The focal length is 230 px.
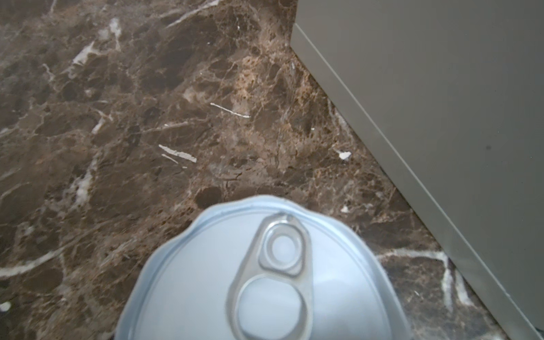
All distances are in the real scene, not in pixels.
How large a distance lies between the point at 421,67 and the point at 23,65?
0.793ft

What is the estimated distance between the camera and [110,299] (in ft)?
0.392

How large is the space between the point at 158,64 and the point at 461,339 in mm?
233

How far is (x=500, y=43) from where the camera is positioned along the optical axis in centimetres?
6.7

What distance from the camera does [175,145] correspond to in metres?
0.142

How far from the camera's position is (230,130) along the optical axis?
0.476 feet

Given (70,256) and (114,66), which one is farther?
(114,66)

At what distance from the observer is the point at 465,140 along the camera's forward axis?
0.296 feet

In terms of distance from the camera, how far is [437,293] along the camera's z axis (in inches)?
5.04

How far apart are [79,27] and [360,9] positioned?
0.192 meters

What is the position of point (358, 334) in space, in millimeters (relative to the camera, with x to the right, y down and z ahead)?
(26, 46, 71)

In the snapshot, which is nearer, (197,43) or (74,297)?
(74,297)

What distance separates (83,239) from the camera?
12.6cm

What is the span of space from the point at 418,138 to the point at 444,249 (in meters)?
0.066

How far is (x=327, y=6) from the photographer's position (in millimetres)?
114

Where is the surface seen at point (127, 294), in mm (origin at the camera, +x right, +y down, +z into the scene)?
(-79, 63, 121)
